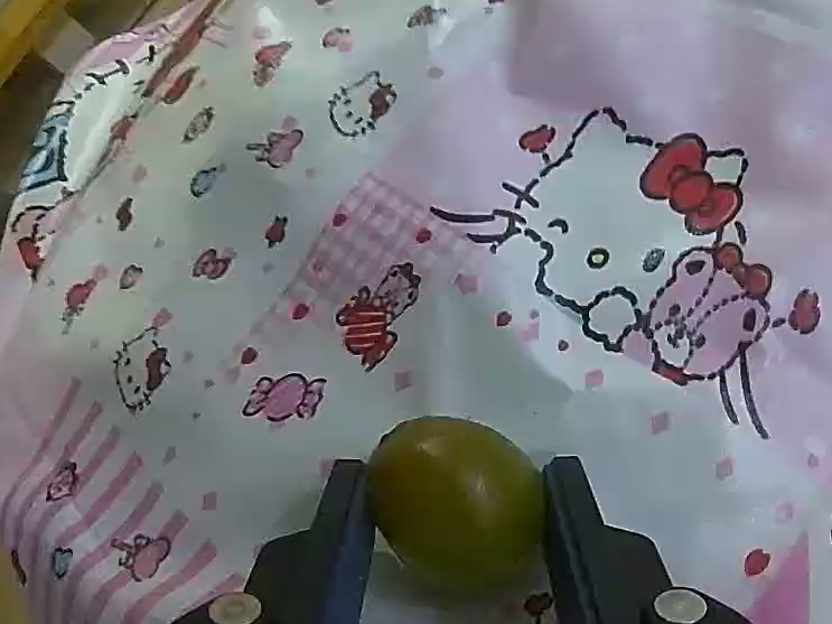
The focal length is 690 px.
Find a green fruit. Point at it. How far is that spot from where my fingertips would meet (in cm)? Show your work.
Where the fingertips would meet: at (463, 496), depth ≈ 12.9 cm
Green fruit: at (457, 502), depth ≈ 10.8 cm
Forward = object depth - fingertip depth = 10.8 - 12.9 = -2.1 cm
Right of the fingertips ≈ -0.1 cm
Down from the fingertips ≈ -0.5 cm
Straight-line distance = sqrt(forward^2 + right^2 + down^2) = sqrt((-2.1)^2 + (-0.1)^2 + (-0.5)^2) = 2.2 cm
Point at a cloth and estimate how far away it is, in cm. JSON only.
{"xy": [587, 123], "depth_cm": 15.2}
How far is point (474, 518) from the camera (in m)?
0.107
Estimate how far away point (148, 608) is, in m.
0.127
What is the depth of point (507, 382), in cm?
13.4
